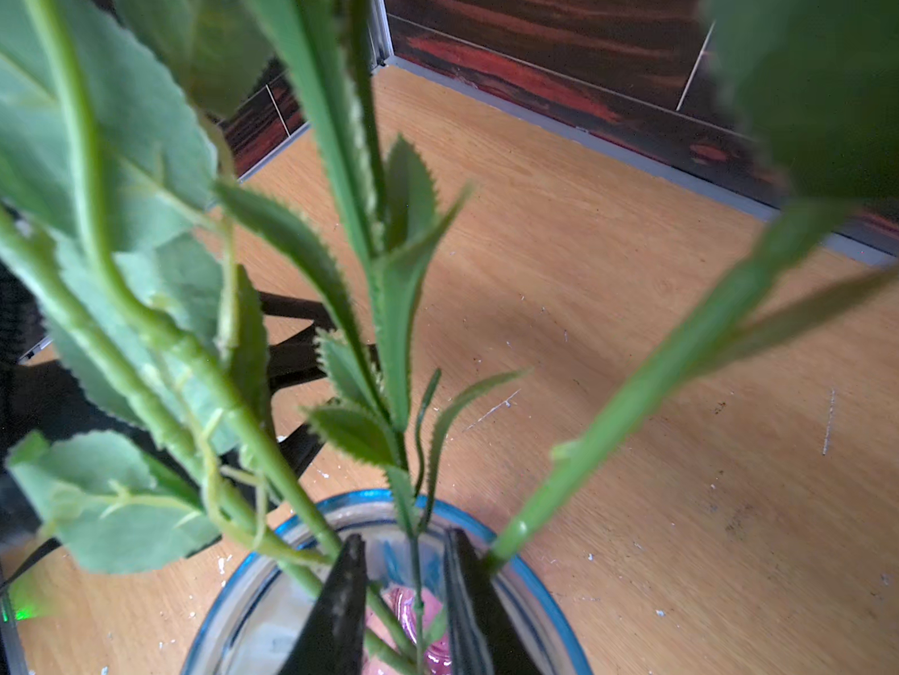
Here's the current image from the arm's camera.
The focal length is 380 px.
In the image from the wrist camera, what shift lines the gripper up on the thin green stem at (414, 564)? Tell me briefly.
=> Just 0.01 m to the right and 0.03 m down.
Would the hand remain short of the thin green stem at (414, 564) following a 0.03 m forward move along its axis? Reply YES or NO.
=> NO
